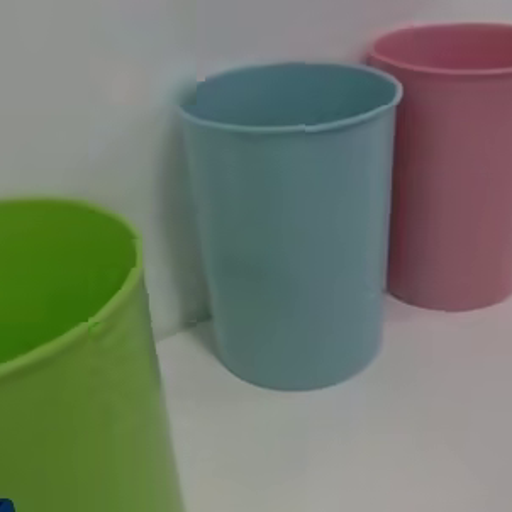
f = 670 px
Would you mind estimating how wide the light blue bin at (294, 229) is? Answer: 14.9 centimetres
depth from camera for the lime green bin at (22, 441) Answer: About 25.3 centimetres from the camera.
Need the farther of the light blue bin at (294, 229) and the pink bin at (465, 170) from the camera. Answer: It would be the pink bin.
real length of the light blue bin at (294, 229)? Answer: It measures roughly 26.8 centimetres.
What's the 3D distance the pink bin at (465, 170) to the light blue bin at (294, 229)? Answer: 17.4 centimetres or so.
